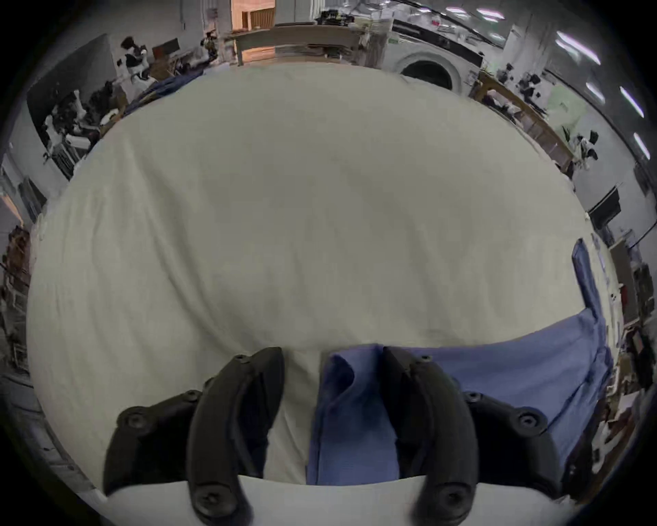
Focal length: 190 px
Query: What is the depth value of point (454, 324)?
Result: Looks like 11.1 centimeters.
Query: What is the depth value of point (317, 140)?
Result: Looks like 17.0 centimeters.
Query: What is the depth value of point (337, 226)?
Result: Looks like 13.2 centimeters.
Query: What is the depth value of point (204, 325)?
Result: Looks like 9.8 centimeters.
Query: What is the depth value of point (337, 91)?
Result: Looks like 21.5 centimeters.
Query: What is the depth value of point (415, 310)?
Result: Looks like 11.2 centimeters.
